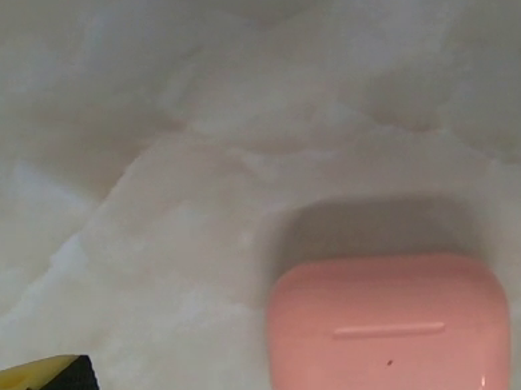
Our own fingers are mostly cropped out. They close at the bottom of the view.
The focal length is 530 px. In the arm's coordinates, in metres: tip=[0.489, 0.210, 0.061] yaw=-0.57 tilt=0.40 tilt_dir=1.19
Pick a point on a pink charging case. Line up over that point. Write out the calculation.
Pink charging case: at (389, 347)
Where the gripper would land: (338, 329)
Gap right in the picture ≈ 0.011 m
Gap up in the picture ≈ -0.005 m
Picture right, in the arm's axes = (cos(yaw), sin(yaw)) = (cos(-0.57), sin(-0.57)) = (0.842, -0.540)
Picture up, in the arm's axes = (-sin(yaw), cos(yaw)) = (0.540, 0.842)
Move = gap right × picture right + gap up × picture up = 0.011 × (0.842, -0.540) + (-0.005) × (0.540, 0.842) = (0.007, -0.010) m
New position = tip + move = (0.489, 0.210) + (0.007, -0.010) = (0.496, 0.200) m
Distance to move = √(0.007² + (-0.010)²) = 0.012 m
Lined up already (within 0.02 m)? 0.012 < 0.02, so yes
